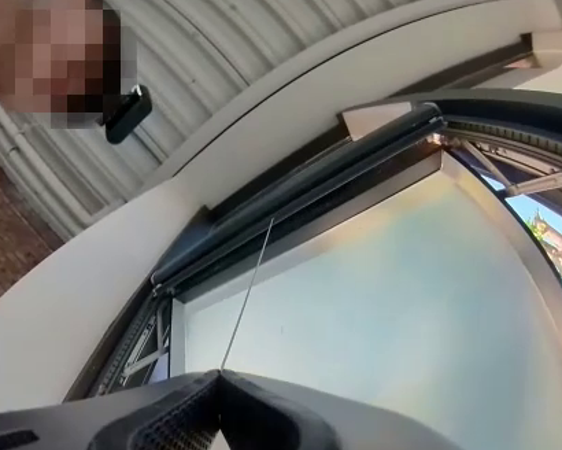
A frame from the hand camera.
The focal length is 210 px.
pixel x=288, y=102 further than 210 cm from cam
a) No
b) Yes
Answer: a)
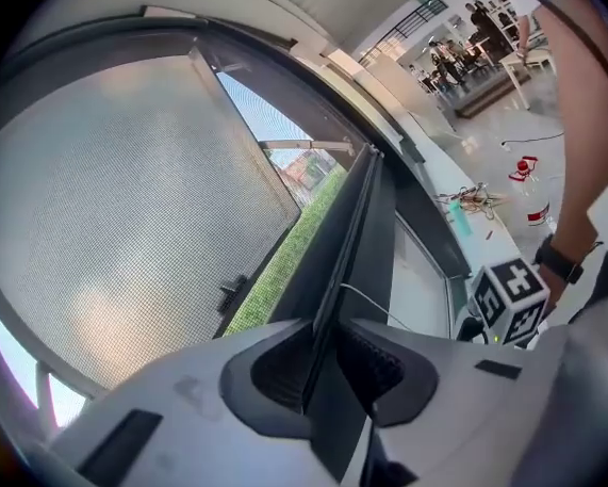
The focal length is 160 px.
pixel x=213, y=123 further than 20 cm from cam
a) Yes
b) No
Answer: a)
